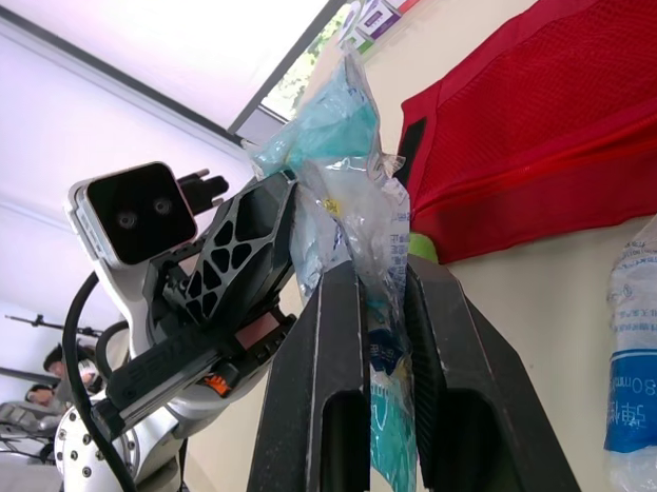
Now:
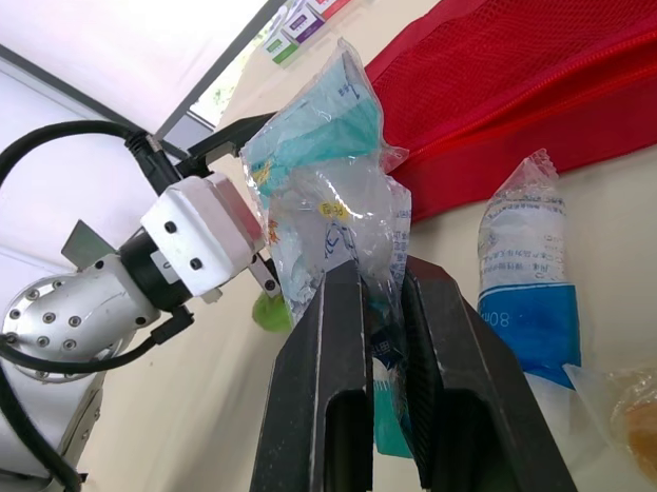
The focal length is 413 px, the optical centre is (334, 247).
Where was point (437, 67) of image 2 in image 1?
[542, 75]
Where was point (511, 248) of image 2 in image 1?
[655, 307]
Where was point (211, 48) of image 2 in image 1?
[280, 44]
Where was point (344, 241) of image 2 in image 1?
moved
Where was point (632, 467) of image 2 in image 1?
out of view
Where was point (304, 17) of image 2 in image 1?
[379, 13]
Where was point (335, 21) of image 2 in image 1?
[412, 15]
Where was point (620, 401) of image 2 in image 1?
out of view
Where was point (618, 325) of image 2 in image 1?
out of view
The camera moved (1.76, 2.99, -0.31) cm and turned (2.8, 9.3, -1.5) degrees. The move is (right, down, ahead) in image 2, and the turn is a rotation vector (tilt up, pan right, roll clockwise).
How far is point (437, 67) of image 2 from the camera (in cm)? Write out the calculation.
Match in image 1: (542, 75)
Lens distortion: small
Corrected for the turn = (542, 75) rotated by (-2.8, -9.3, 1.5) degrees = (465, 113)
Disparity in y = 113 − 67 = 46 px
Pixels from centre = 113 − 247 = -134 px
Depth = (focal length × move down − pixels from centre × move ahead) / disparity = (413 × 2.99 − (-134) × (-0.31)) / 46 = (1234.87 − 41.54) / 46 = 1193.33 / 46 = 25.9 cm
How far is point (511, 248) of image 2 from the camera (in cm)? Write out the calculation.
Match in image 1: (655, 307)
Lens distortion: small
Corrected for the turn = (655, 307) rotated by (-2.8, -9.3, 1.5) degrees = (559, 327)
Disparity in y = 327 − 248 = 79 px
Pixels from centre = 327 − 247 = 80 px
Depth = (focal length × move down − pixels from centre × move ahead) / disparity = (413 × 2.99 − 80 × (-0.31)) / 79 = (1234.87 − (-24.8)) / 79 = 1259.67 / 79 = 15.9 cm
